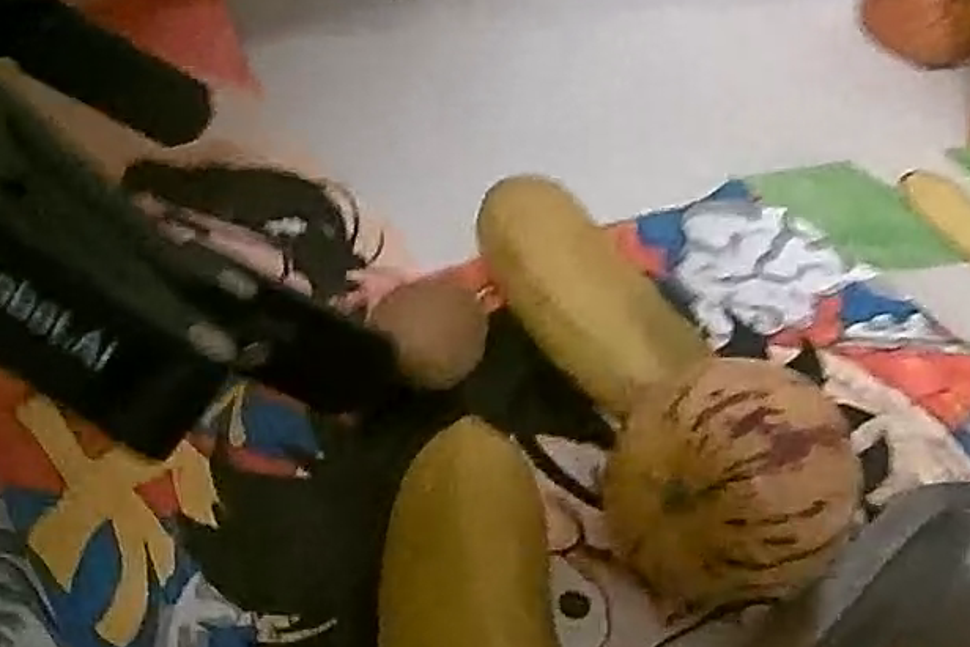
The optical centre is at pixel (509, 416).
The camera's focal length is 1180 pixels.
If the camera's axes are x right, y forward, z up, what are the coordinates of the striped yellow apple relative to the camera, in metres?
0.046, 0.228, -0.016

